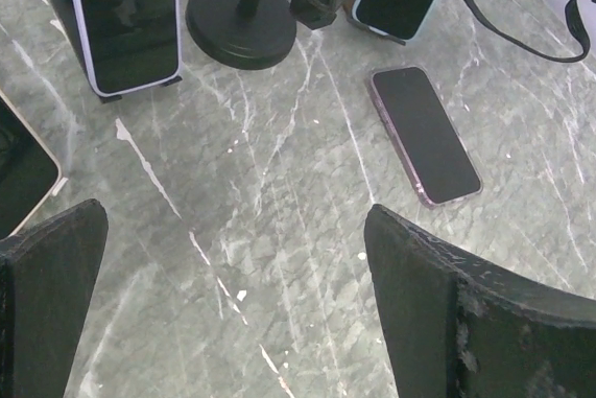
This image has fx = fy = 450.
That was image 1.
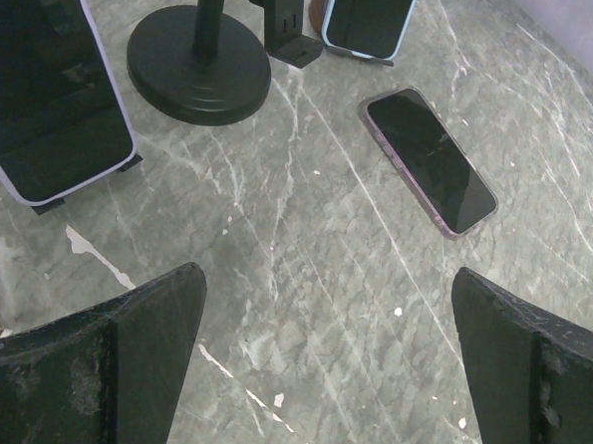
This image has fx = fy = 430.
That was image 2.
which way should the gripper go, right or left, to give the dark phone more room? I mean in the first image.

left

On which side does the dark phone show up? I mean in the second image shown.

left

